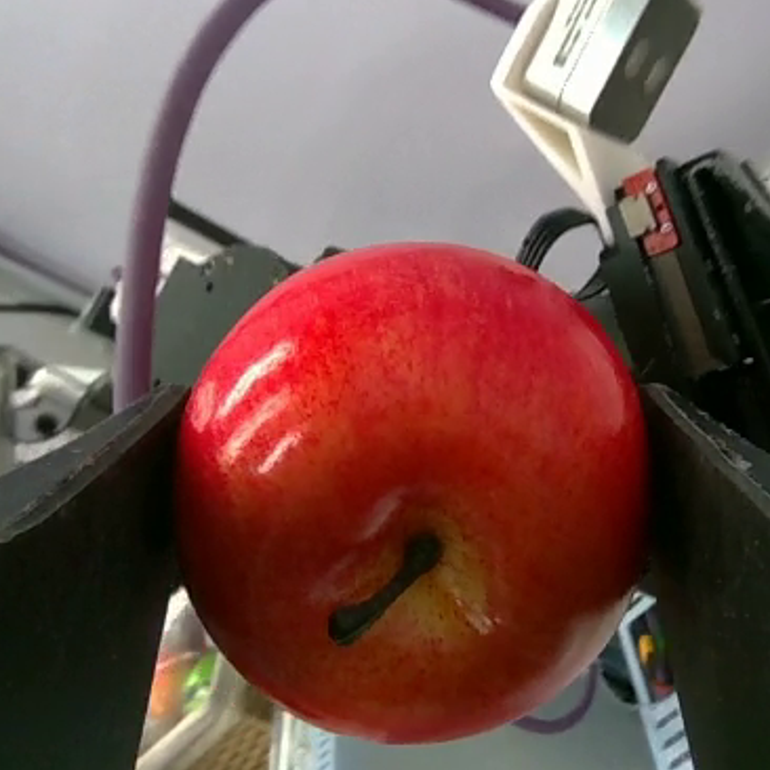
breadth of the glossy red apple ... 0.068 metres.
the glossy red apple depth from viewpoint ... 0.110 metres.
